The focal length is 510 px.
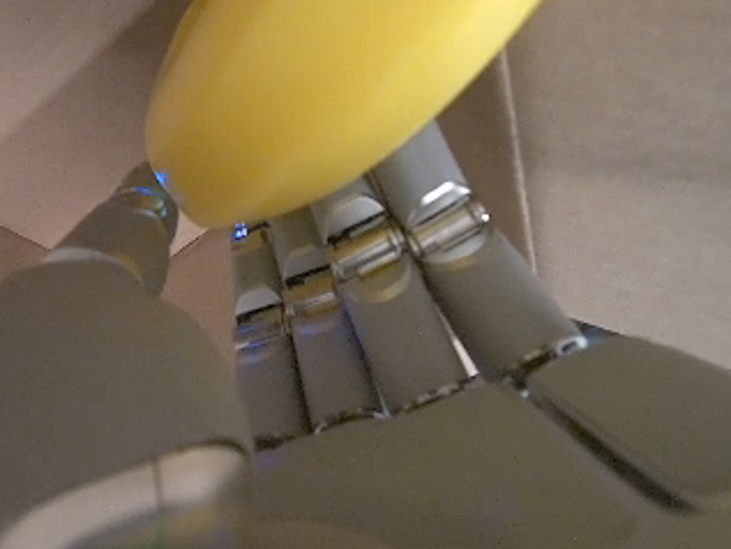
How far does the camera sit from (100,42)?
184 mm

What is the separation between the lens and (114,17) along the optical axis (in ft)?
0.589

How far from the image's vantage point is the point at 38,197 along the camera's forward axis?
0.732ft

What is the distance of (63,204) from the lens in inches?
9.22
